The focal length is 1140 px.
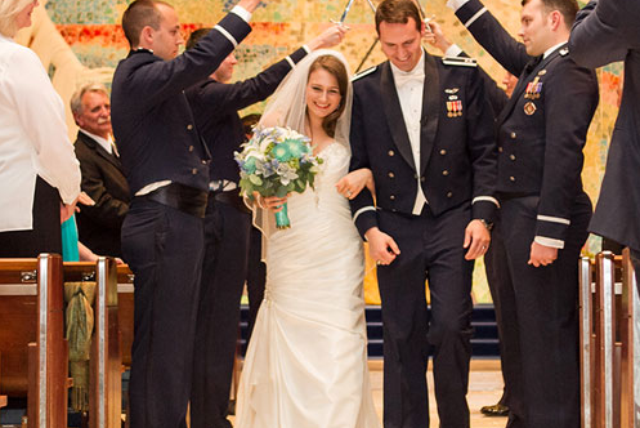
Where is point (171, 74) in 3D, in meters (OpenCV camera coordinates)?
(-0.64, -0.60, 4.91)

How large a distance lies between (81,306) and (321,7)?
8311 millimetres

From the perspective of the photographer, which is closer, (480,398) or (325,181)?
(325,181)

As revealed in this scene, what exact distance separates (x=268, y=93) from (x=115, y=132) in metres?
0.95

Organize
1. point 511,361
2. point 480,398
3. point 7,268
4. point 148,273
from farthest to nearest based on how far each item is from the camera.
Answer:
point 480,398
point 511,361
point 148,273
point 7,268

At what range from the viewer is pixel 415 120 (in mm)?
5153

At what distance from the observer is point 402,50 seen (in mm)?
5161

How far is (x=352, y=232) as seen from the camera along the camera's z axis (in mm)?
5354

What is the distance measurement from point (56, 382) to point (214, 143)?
2564mm

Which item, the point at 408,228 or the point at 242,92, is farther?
the point at 242,92

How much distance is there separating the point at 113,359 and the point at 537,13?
7.78 ft

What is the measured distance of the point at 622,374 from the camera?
359 centimetres

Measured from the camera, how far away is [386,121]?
5163 mm

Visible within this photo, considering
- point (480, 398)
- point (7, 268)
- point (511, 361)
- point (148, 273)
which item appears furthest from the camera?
point (480, 398)

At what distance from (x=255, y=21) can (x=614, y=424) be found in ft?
30.0

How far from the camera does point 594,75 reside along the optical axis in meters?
4.77

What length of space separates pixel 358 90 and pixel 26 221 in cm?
174

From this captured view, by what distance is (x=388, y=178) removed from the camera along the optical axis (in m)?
5.10

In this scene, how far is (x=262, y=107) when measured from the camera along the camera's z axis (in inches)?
478

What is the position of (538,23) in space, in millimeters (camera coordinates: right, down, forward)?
(955, -828, 4944)

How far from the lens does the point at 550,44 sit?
16.2 feet

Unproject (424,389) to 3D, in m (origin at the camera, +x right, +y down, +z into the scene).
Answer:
(0.46, 0.77, 4.97)

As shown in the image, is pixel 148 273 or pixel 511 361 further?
pixel 511 361
